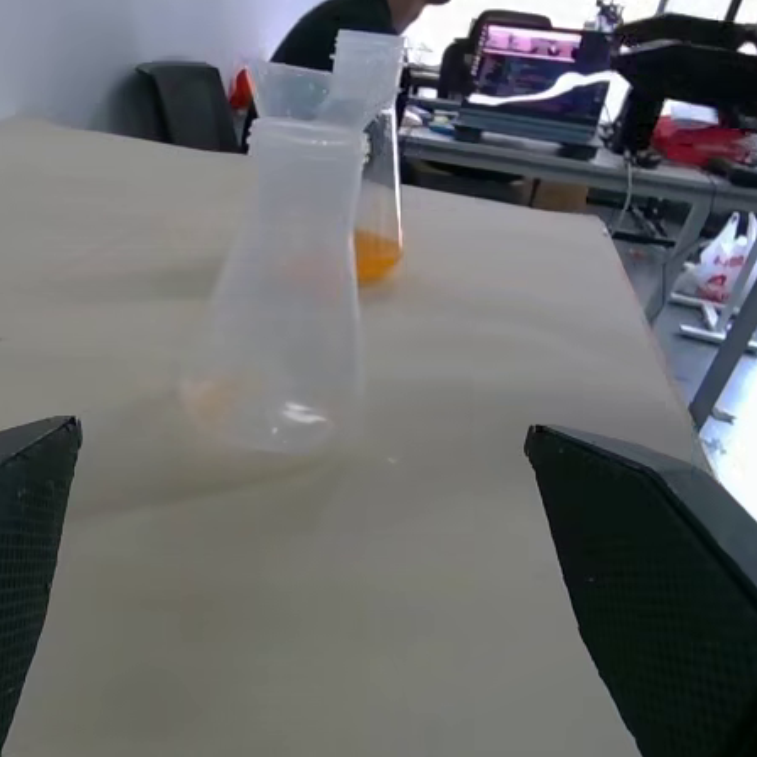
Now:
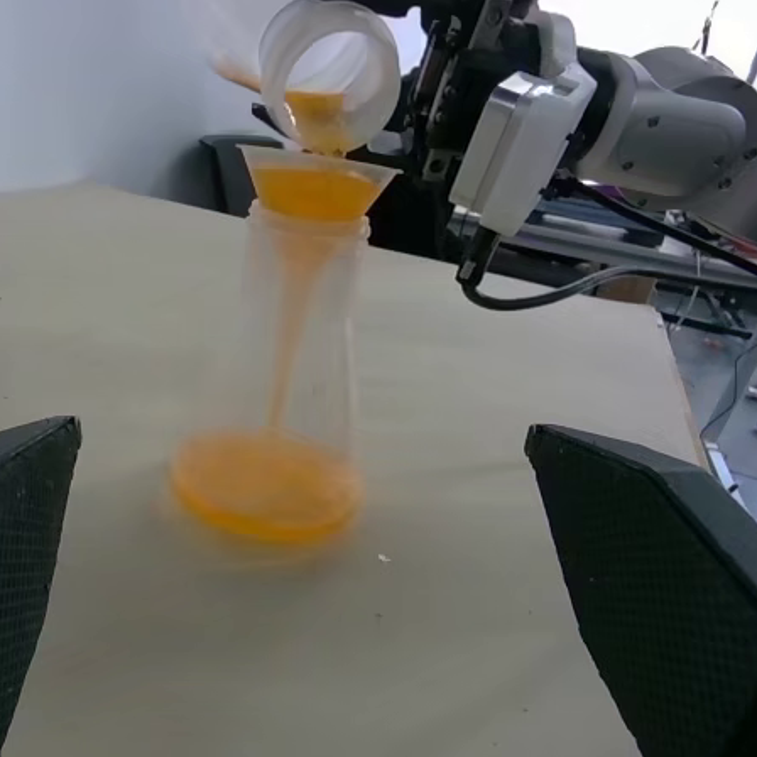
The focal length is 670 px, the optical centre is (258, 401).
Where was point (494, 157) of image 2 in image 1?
moved
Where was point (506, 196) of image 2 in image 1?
moved
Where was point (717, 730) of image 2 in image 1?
on the gripper
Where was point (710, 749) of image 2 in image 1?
on the gripper
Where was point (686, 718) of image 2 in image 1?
on the gripper
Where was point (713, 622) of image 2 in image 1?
on the gripper
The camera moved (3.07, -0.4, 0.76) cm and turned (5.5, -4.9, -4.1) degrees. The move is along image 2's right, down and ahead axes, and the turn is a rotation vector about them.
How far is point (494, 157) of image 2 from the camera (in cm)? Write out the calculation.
In image 1: it moved, so can't triangulate
Estimated depth ≈ 22.2 cm
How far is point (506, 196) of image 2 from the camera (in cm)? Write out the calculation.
In image 1: it moved, so can't triangulate
Estimated depth ≈ 22.7 cm
